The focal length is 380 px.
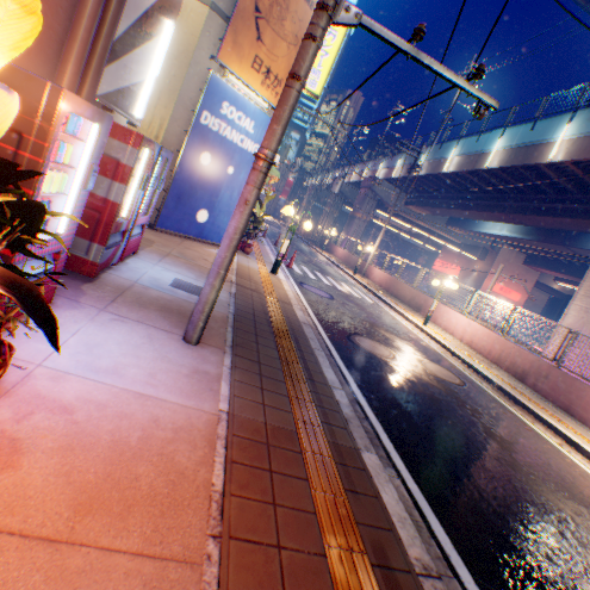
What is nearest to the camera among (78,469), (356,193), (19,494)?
(19,494)

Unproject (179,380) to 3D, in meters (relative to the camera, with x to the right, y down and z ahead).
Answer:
(-1.13, 0.85, 3.85)

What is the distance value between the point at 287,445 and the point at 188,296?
12.2ft

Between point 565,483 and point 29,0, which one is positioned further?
point 565,483

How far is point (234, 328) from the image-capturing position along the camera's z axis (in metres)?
5.93

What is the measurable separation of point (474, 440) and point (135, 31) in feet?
26.2

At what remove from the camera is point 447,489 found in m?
4.36

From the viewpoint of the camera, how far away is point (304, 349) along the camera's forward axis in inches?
250

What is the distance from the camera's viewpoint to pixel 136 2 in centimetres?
500

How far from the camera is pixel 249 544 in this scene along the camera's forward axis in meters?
2.38

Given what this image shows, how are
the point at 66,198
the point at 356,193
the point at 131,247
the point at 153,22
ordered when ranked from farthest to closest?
the point at 356,193, the point at 131,247, the point at 153,22, the point at 66,198

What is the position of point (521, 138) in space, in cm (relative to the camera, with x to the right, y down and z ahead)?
(1255, -862, 2021)

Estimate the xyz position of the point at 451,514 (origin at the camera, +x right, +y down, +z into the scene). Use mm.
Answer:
(1638, 2284, 3913)

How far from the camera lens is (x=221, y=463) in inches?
117

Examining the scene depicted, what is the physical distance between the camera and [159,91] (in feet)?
31.6

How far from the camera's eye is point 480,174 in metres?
23.9

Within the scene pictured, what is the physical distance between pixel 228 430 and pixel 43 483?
4.65 ft

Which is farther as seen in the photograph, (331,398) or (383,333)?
(383,333)

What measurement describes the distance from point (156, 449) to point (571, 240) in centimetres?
3064

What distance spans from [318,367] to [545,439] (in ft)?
19.2

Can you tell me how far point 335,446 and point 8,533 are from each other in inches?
104

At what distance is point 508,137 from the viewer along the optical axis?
21.4m

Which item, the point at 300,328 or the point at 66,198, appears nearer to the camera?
the point at 66,198
